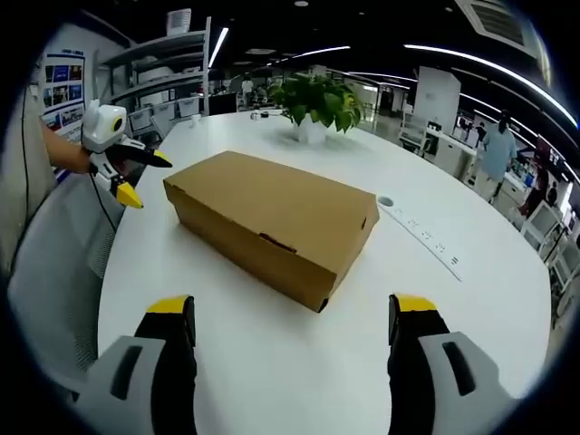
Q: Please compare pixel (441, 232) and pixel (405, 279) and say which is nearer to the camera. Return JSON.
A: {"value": "pixel (405, 279)"}
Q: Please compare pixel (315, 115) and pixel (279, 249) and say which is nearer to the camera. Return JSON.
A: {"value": "pixel (279, 249)"}
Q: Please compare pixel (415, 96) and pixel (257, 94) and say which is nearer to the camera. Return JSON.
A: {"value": "pixel (415, 96)"}
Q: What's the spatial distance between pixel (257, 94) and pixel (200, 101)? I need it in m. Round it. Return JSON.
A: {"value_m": 4.51}
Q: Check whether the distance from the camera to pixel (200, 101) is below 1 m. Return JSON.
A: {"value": false}
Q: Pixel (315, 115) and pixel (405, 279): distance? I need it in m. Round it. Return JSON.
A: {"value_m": 0.57}
